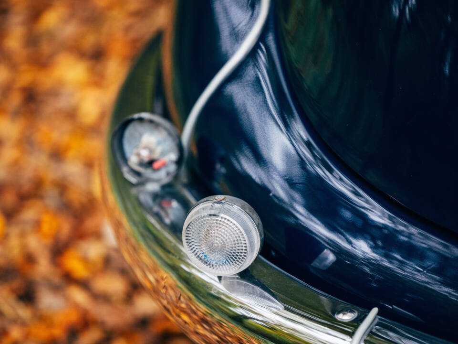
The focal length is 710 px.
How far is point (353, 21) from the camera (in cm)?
65.2
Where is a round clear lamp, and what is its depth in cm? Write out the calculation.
Pixel: (223, 234)
Endpoints: (188, 213), (256, 256)
Span in pixels = sqrt((256 - 188)^2 + (256 - 213)^2) = 80 px
Physical span: about 7.2 cm
Distance from the camera = focal length * physical span / span in pixels = 710 * 7.2 / 80 = 63.9 cm
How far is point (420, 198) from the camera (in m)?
0.63
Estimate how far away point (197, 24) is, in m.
0.76
